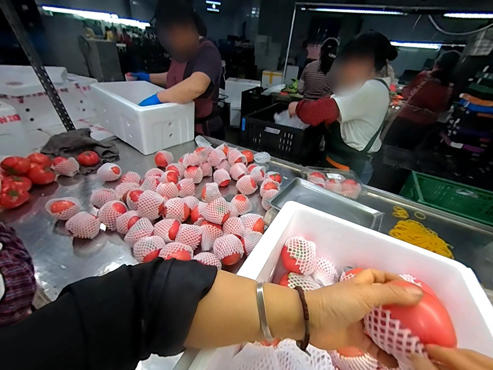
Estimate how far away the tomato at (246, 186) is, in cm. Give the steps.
Edges: (241, 177), (252, 193)
Actual size ≈ 8.6 cm
Size in pixels = √((252 − 241)² + (193 − 177)²) = 19 px
Focal length ≈ 210 px
Depth = focal length × actual size / size in pixels = 210 × 8.6 / 19 = 95.1 cm
